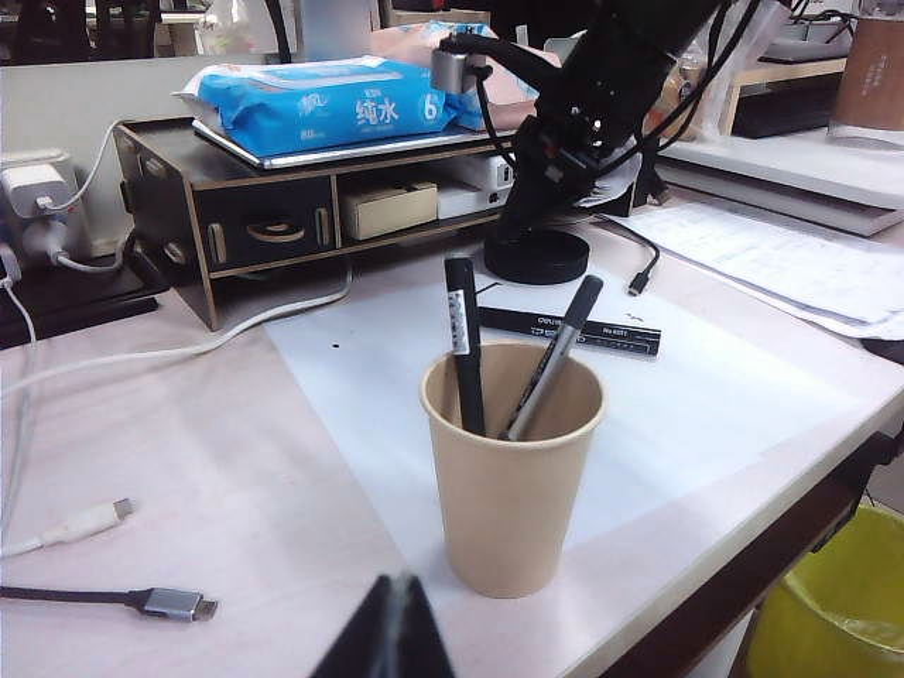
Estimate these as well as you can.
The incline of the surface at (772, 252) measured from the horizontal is 1°.
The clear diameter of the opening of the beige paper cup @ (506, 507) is 6.8 centimeters.
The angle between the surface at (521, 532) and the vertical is 8°.
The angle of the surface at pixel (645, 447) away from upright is 89°.
